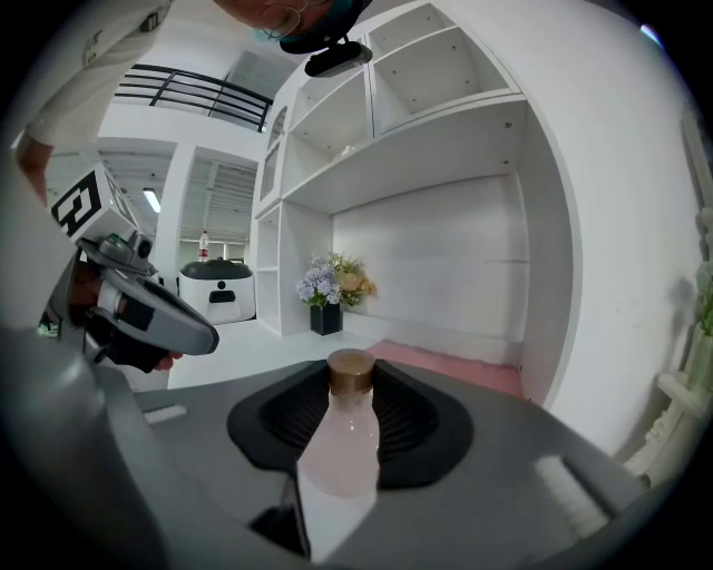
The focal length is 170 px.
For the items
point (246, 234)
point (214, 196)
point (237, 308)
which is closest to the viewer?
point (237, 308)

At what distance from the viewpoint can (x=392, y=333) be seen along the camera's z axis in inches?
20.22

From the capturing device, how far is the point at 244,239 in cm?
502.6

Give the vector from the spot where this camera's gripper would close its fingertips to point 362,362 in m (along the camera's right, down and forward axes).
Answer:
(0.011, -0.003, -0.009)

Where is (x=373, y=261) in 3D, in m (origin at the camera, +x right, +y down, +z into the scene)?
(0.061, -0.071, 0.584)

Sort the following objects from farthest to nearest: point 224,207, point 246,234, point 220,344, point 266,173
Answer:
point 246,234
point 224,207
point 266,173
point 220,344

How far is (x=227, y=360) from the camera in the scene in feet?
1.187

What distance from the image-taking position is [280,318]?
0.555 metres

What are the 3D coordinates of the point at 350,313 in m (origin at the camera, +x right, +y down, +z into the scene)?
(-0.022, 0.122, 0.632)

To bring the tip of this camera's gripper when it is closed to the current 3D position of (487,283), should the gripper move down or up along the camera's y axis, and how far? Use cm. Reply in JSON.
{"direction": "up", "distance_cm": 4.8}

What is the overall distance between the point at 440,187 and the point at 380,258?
291mm

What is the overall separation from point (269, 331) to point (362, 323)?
14.62 inches

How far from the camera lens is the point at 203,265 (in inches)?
31.97

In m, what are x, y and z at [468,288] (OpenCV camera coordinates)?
(0.291, 0.020, 0.389)

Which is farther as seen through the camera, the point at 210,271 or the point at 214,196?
the point at 214,196

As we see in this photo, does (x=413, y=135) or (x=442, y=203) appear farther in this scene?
(x=442, y=203)

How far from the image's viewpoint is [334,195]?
1.722 feet

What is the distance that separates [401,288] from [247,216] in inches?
172.97

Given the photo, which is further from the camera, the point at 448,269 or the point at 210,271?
the point at 210,271

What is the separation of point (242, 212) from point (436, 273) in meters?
4.257

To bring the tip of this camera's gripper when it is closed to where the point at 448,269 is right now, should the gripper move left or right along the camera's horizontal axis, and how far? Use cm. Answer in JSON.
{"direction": "right", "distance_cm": 25.8}

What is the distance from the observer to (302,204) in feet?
1.915

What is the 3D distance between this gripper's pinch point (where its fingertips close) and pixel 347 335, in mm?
510

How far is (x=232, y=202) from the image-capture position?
2711mm

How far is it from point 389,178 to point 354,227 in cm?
25.2

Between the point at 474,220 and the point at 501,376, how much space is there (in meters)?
0.376

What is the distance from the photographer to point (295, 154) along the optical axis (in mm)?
546
